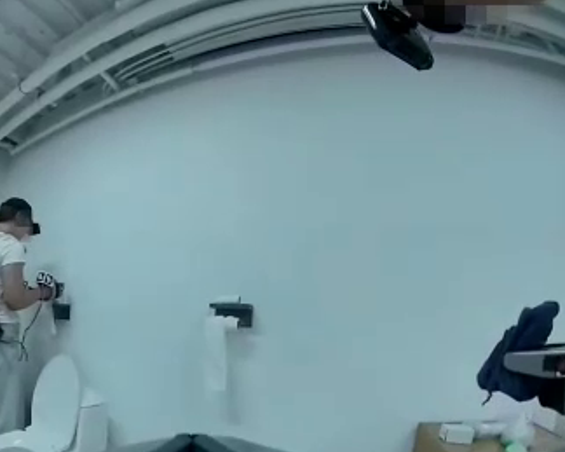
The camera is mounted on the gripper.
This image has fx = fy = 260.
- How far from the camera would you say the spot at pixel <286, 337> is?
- 103.1 centimeters.
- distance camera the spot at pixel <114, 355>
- The spot at pixel <114, 355> sits about 103.3 centimeters away.
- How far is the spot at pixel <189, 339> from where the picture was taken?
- I'd estimate 104.5 centimeters.
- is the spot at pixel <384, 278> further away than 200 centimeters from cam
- no
